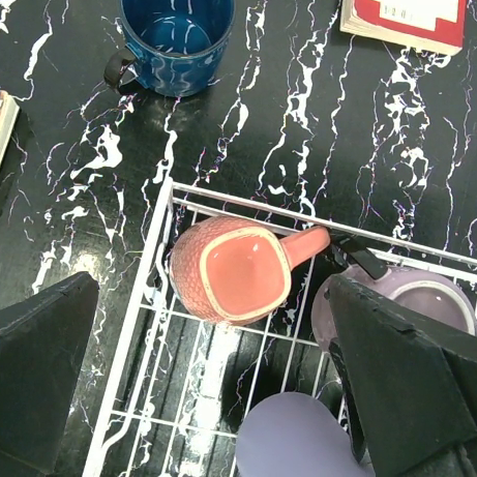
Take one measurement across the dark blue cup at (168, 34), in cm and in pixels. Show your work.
Real span ~ 7.6 cm
Edges: (124, 30), (227, 41)
Span in the image = sqrt((227 - 124)**2 + (41 - 30)**2) = 104 px
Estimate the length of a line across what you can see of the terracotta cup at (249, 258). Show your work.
Real span ~ 5.8 cm
Edges: (242, 324), (253, 221)
Span in the image = sqrt((253 - 242)**2 + (324 - 221)**2) = 104 px
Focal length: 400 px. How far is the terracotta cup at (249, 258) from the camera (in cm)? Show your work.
Depth = focal length * real span / span in the image = 400 * 5.8 / 104 = 22.3 cm
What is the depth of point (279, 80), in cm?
39.4
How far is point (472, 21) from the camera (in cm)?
42.8
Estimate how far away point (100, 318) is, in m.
0.355
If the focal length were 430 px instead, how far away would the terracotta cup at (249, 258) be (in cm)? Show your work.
Depth = focal length * real span / span in the image = 430 * 5.8 / 104 = 24.0 cm
